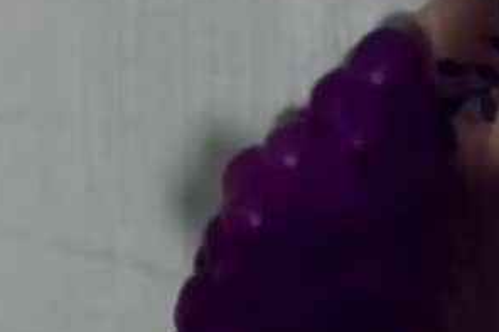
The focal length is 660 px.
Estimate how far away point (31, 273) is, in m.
0.289
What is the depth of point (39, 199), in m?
0.271
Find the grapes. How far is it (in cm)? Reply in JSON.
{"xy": [311, 277], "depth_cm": 15.2}
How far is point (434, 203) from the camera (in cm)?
16.0
